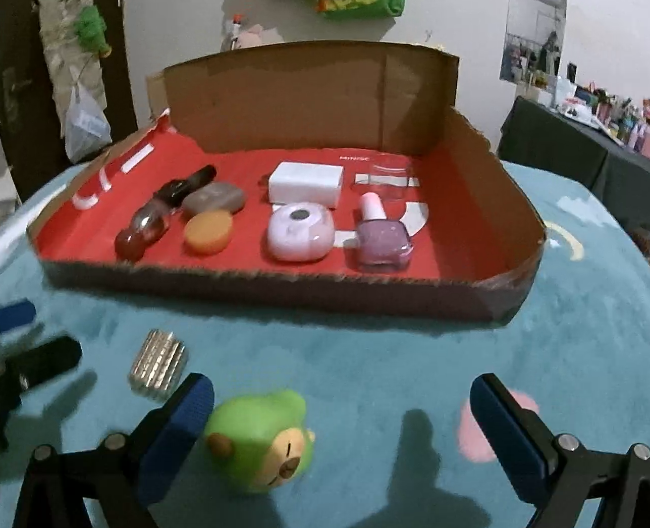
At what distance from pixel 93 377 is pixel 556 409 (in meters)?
0.27

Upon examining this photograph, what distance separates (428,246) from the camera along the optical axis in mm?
222

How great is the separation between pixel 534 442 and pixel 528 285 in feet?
0.32

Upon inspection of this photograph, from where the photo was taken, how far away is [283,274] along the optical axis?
14.3 centimetres

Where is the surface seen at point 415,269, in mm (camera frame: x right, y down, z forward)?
(60, 3, 202)

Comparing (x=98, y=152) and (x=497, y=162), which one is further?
(x=98, y=152)

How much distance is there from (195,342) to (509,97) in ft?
4.90

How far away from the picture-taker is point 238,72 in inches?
12.32

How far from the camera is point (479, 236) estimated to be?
0.651ft

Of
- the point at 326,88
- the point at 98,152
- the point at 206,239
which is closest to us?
the point at 206,239

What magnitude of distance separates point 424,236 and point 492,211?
0.197 ft

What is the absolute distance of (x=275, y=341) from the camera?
164 millimetres

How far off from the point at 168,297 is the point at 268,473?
0.458 feet

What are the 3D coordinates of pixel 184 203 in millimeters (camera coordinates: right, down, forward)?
(-121, -54, 245)

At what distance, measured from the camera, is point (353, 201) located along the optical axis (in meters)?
0.27

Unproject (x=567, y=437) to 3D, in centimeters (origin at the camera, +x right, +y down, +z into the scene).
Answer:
(6.6, 4.6, 5.4)

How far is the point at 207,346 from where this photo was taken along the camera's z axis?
0.16m

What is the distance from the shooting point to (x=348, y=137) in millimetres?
355

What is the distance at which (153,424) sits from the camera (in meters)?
0.07

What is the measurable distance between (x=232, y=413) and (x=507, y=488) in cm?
12.6

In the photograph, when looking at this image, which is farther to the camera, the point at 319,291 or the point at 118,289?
the point at 118,289

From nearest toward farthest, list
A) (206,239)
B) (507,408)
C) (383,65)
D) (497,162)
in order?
(507,408)
(497,162)
(206,239)
(383,65)

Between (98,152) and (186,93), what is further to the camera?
(98,152)
